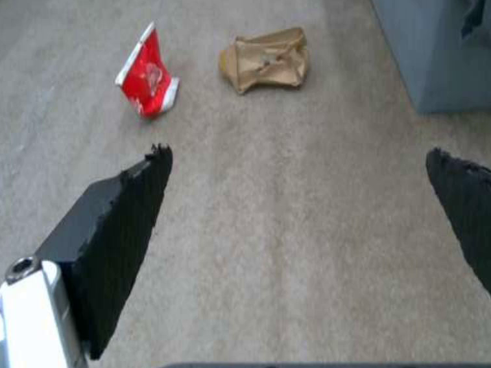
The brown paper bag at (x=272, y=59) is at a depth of 0.601 meters.
